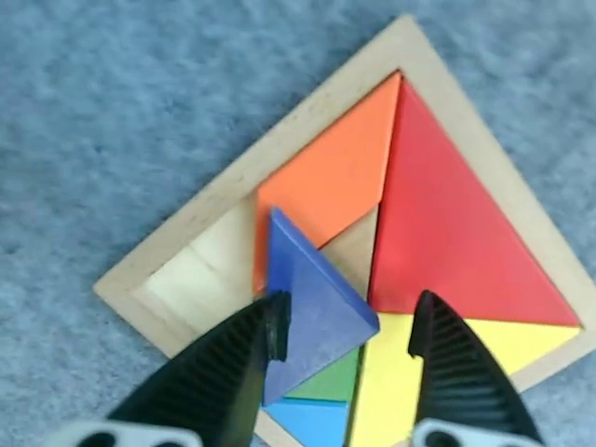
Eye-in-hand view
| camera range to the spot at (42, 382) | 0.149 m. |
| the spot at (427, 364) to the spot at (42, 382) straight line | 0.136 m. |
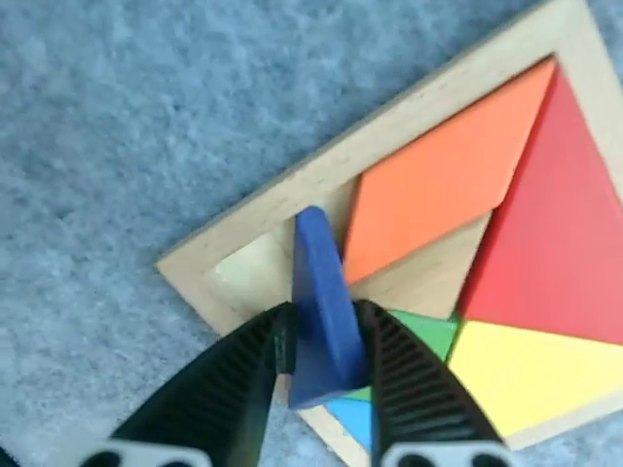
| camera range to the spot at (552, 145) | 0.099 m. |
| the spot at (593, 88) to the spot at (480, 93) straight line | 0.024 m. |
